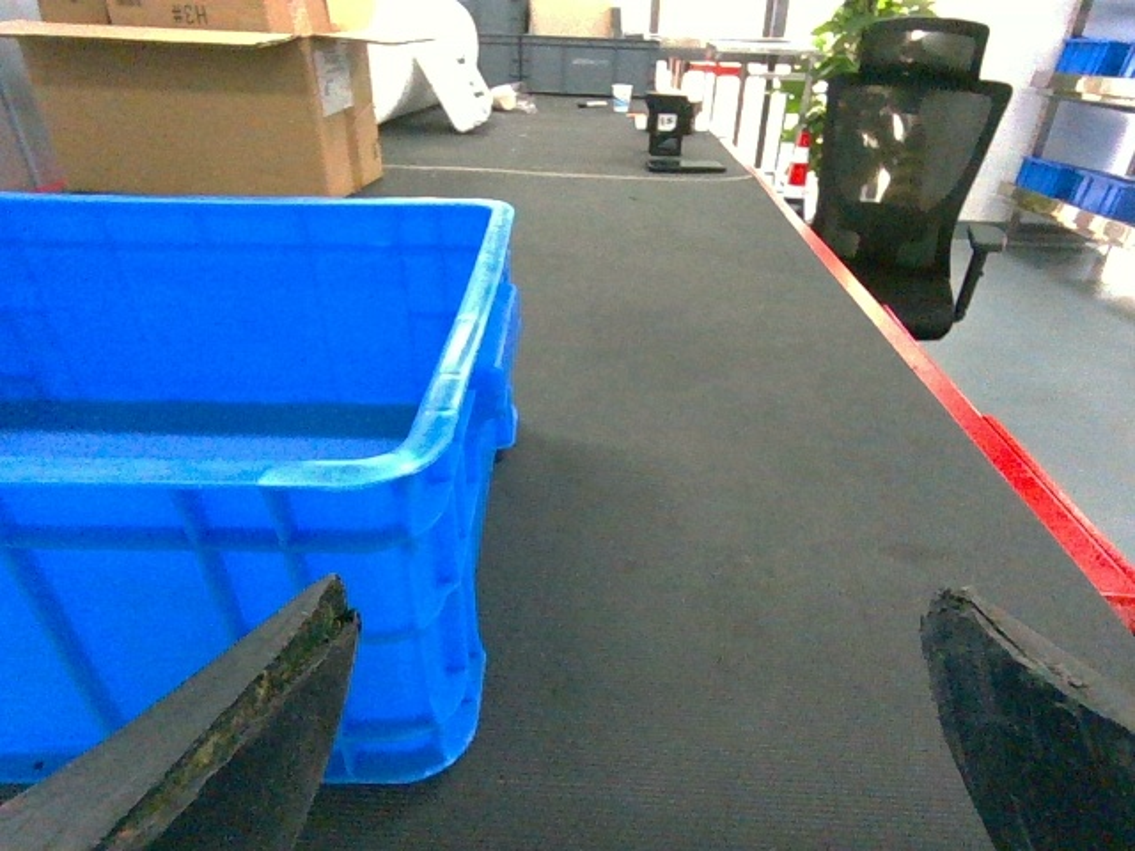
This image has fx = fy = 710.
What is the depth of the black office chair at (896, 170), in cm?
197.6
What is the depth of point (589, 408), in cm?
59.6
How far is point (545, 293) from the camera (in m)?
0.85
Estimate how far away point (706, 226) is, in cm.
111.0
